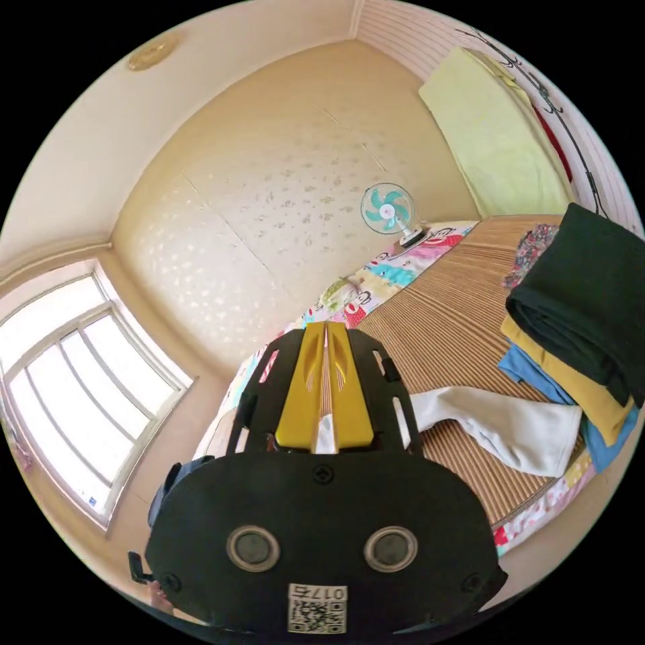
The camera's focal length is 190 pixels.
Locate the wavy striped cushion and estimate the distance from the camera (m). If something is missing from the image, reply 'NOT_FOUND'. NOT_FOUND
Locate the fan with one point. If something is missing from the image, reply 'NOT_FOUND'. (386, 209)
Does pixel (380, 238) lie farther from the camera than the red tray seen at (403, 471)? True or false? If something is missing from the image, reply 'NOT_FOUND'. NOT_FOUND
